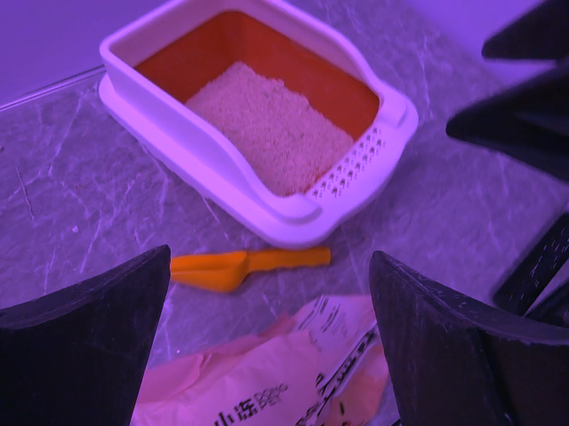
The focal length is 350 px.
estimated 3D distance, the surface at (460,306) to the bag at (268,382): 23.4 centimetres
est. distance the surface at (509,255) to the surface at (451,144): 20.4 centimetres
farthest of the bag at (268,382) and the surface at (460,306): the bag at (268,382)
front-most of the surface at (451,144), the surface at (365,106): the surface at (365,106)
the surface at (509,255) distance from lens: 49.7 centimetres
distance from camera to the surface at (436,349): 8.3 centimetres
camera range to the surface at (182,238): 49.4 centimetres
